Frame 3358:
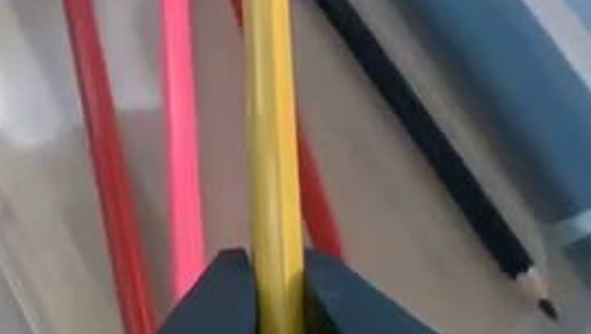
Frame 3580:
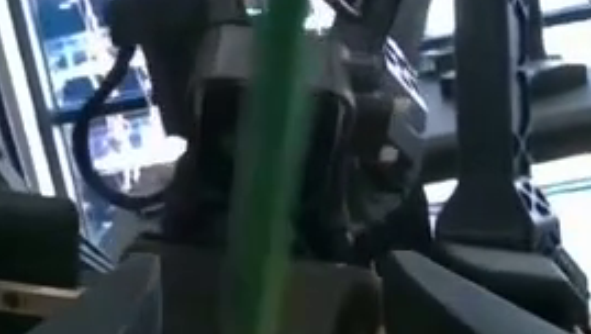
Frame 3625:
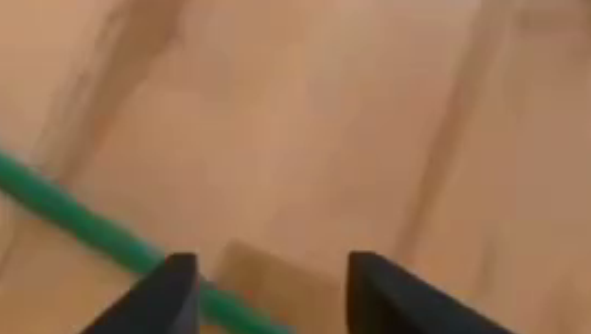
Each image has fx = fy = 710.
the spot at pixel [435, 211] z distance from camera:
6.9 inches.
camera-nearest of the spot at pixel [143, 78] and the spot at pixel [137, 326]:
The spot at pixel [137, 326].
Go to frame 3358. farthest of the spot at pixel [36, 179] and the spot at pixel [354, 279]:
The spot at pixel [36, 179].
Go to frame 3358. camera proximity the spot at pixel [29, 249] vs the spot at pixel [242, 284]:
The spot at pixel [242, 284].
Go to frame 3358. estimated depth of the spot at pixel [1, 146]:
7.0 inches.
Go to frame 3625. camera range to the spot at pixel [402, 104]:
6.9 inches.
